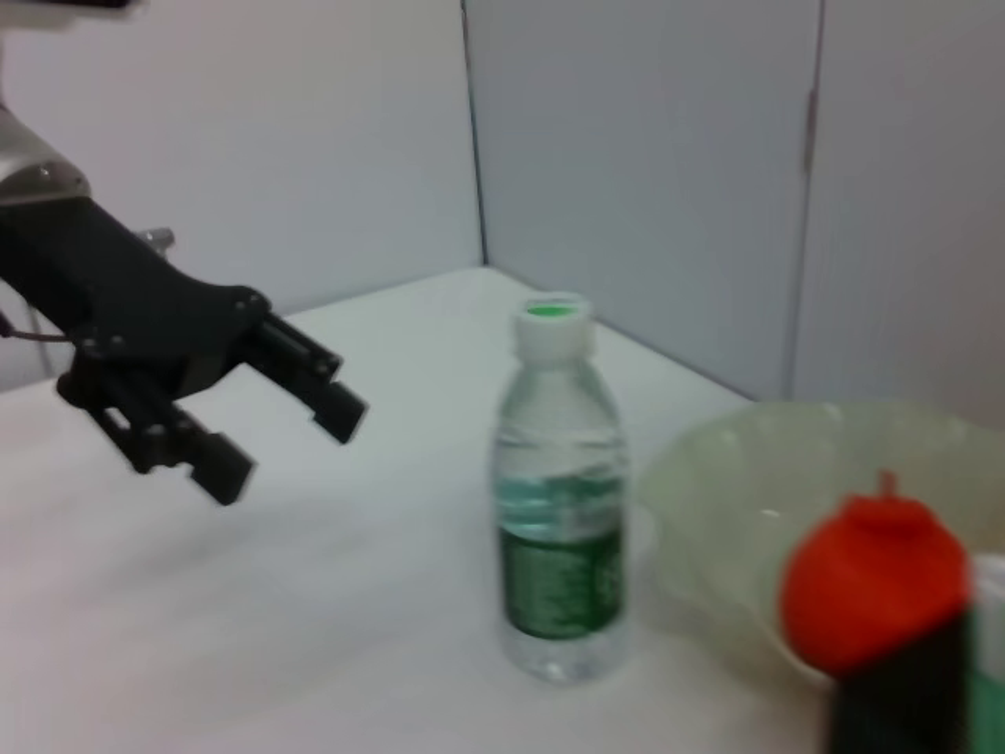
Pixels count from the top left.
Q: Could you tell me whether the bottle seen at (559, 459) would fit into a gap 100 millimeters wide? Yes or no?
A: Yes
